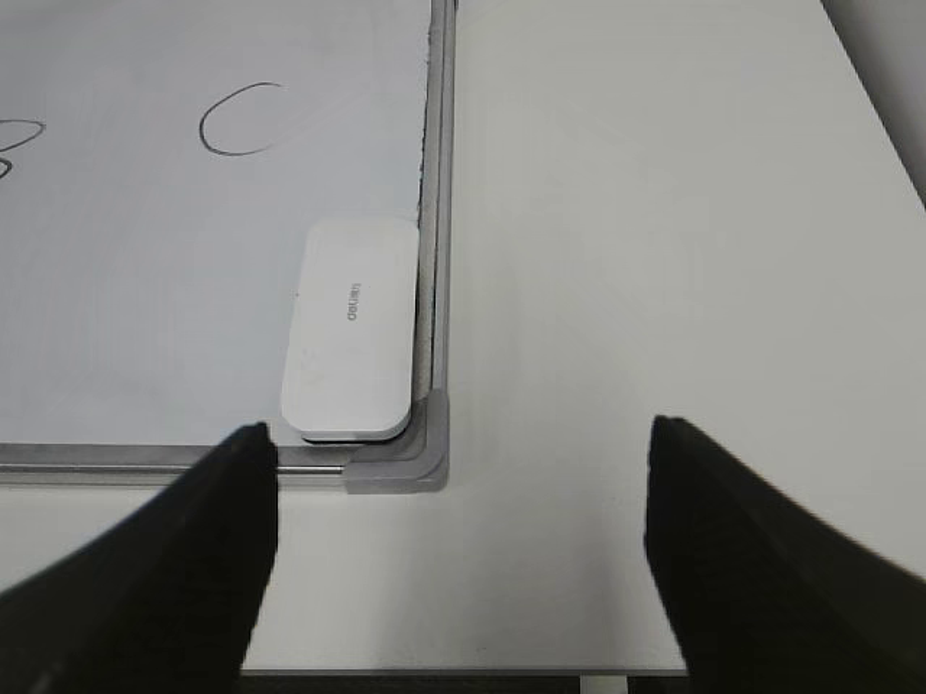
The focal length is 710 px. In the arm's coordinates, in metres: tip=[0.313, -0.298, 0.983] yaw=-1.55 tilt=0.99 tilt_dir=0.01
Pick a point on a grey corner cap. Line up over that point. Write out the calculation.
Grey corner cap: at (421, 450)
Spot straight below the gripper: (445, 648)
Error right in the image ~ -0.010 m
Error up in the image ~ 0.081 m
Image right, in the arm's axes = (cos(yaw), sin(yaw)) = (cos(-1.55), sin(-1.55)) = (0.021, -1.000)
Image up, in the arm's axes = (-sin(yaw), cos(yaw)) = (1.000, 0.021)
Move = error right * image right + error up * image up = -0.010 * (0.021, -1.000) + 0.081 * (1.000, 0.021) = (0.081, 0.012) m
New position = tip + move = (0.313, -0.298) + (0.081, 0.012) = (0.394, -0.286) m
Distance to move = sqrt(0.081**2 + 0.012**2) = 0.082 m
Lined up already (within 0.02 m)? 0.082 >= 0.02, so no
